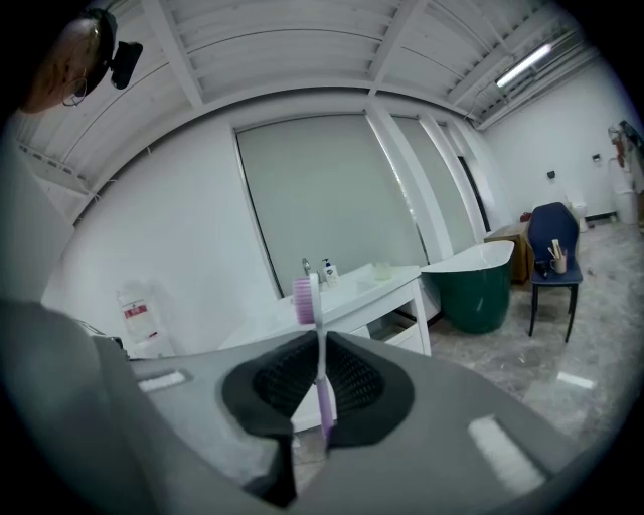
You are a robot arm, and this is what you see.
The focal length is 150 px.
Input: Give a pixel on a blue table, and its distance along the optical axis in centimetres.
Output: Not visible
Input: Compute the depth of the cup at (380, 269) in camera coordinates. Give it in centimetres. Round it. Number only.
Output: 81
